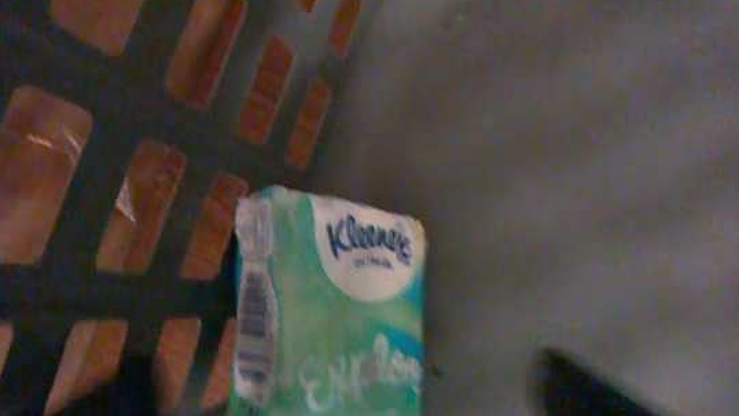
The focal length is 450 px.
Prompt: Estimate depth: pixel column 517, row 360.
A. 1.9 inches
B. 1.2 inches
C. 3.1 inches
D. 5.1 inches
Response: D

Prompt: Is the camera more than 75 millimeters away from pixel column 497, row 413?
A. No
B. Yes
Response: B

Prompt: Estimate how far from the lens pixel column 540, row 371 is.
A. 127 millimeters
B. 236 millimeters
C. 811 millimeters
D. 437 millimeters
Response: A

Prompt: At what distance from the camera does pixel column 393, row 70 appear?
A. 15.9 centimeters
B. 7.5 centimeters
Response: A

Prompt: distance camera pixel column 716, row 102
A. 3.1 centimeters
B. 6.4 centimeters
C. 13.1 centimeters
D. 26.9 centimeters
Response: C

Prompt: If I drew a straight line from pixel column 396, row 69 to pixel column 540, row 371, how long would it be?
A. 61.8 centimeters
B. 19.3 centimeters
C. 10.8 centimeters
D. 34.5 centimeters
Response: C

